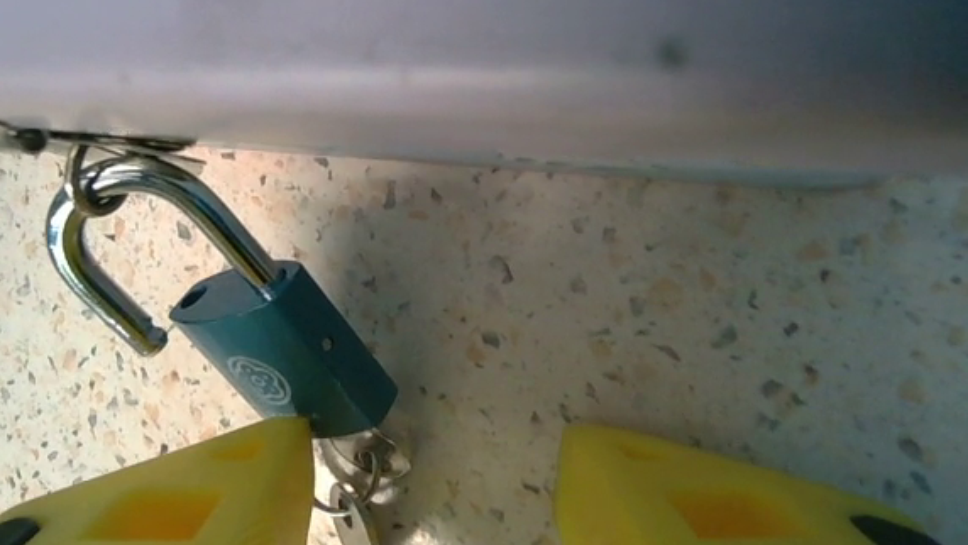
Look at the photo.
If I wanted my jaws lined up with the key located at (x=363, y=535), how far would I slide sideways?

0.012 meters left

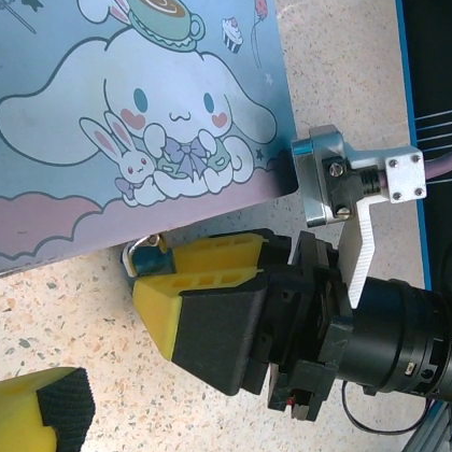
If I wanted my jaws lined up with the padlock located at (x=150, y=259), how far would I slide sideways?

0.073 meters left

